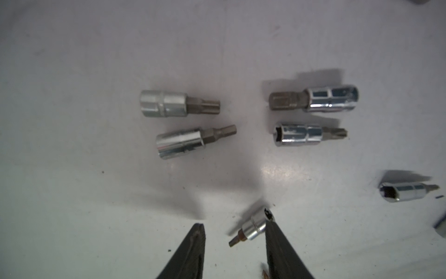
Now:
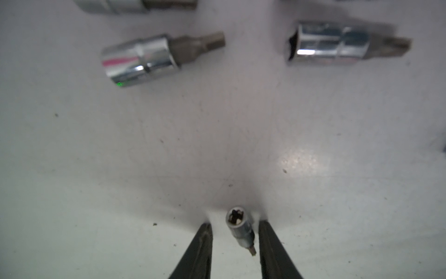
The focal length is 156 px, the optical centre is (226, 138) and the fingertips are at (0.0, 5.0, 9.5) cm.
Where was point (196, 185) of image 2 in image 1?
[207, 218]
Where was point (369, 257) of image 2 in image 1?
[339, 264]
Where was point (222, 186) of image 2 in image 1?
[227, 217]
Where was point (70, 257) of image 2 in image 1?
out of view
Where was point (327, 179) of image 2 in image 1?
[304, 209]
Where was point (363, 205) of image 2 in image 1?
[330, 226]
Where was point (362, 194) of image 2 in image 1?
[329, 218]
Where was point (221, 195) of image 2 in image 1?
[226, 224]
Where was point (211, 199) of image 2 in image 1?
[218, 227]
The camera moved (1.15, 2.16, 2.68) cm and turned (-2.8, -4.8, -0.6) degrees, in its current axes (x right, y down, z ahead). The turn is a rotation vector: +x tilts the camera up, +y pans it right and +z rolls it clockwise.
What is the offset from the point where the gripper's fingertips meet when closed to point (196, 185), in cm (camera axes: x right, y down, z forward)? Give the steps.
Match in image 1: (207, 218)
Lens distortion: small
Corrected for the turn = (207, 218) rotated by (2.8, 4.8, 0.6) degrees = (220, 208)
Parallax in x = 220 - 196 = 24 px
Pixels from centre = 220 - 226 = -6 px
Depth = (focal length * move right - pixels from centre * move ahead) / parallax = (156 * 1.15 - (-6) * 2.68) / 24 = (179.4 - (-16.08)) / 24 = 195.48 / 24 = 8.1 cm
Right of the camera ≈ -1.6 cm
Down from the camera ≈ 2.3 cm
From the fingertips = (right, down, depth) - fingertips = (-1.6, 2.3, 8.1) - (0.0, 5.0, 9.5) = (-1.6, -2.7, -1.4) cm
Would the fingertips close on that exact spot? no
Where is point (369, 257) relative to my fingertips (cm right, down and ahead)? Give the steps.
Match in image 1: (339, 264)
Lens distortion: small
Corrected for the turn = (339, 264) rotated by (2.8, 4.8, 0.6) degrees = (354, 261)
Parallax in x = 354 - 369 = -15 px
Pixels from centre = 354 - 226 = 128 px
Depth = (focal length * move right - pixels from centre * move ahead) / parallax = (156 * 1.15 - 128 * 2.68) / (-15) = (179.4 - 343.04) / (-15) = -163.64 / (-15) = 10.9 cm
Right of the camera ≈ 10.0 cm
Down from the camera ≈ 7.8 cm
From the fingertips = (right, down, depth) - fingertips = (10.0, 7.8, 10.9) - (0.0, 5.0, 9.5) = (10.0, 2.8, 1.4) cm
Would the fingertips close on that exact spot? no
